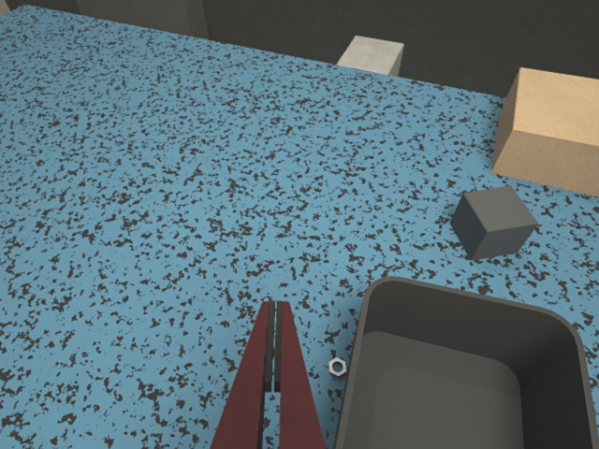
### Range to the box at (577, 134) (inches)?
about 12.1 in

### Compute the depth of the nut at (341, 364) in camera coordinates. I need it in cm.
about 24.7 cm

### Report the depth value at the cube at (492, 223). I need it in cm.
about 27.3 cm

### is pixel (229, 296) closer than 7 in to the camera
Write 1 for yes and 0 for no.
0

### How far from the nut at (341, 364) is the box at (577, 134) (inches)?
about 9.3 in

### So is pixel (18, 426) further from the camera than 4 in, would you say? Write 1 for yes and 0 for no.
1

